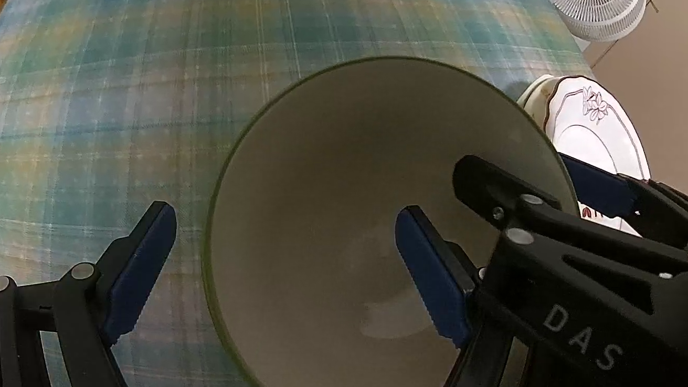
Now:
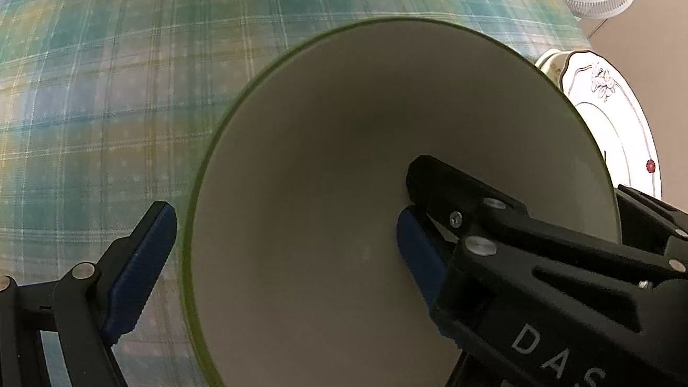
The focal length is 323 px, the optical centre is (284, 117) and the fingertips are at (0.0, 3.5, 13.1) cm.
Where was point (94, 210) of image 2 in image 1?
[121, 209]
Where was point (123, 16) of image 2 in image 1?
[152, 37]
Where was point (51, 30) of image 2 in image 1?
[83, 45]
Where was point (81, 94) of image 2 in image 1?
[112, 106]
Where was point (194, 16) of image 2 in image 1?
[217, 41]
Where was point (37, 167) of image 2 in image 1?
[69, 169]
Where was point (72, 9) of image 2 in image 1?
[103, 28]
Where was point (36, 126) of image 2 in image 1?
[69, 133]
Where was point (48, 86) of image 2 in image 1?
[81, 97]
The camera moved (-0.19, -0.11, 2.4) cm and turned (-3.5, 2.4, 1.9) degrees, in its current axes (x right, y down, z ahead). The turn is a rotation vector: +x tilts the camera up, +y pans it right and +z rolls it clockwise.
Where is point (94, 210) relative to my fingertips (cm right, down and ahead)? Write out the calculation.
Same point in image 1: (121, 209)
Lens distortion: too large to triangulate
Depth ≈ 14.7 cm
Right of the camera ≈ -10.2 cm
Down from the camera ≈ 5.0 cm
From the fingertips = (right, down, depth) - fingertips = (-10.2, 5.0, 14.7) - (0.0, 3.5, 13.1) = (-10.2, 1.5, 1.6) cm
Between the fingers? no
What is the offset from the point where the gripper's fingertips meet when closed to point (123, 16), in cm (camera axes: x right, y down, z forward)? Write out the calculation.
Same point in image 1: (152, 37)
Lens distortion: too large to triangulate
Depth ≈ 20.1 cm
Right of the camera ≈ -11.4 cm
Down from the camera ≈ -7.2 cm
From the fingertips = (right, down, depth) - fingertips = (-11.4, -7.2, 20.1) - (0.0, 3.5, 13.1) = (-11.4, -10.7, 7.0) cm
Between the fingers? no
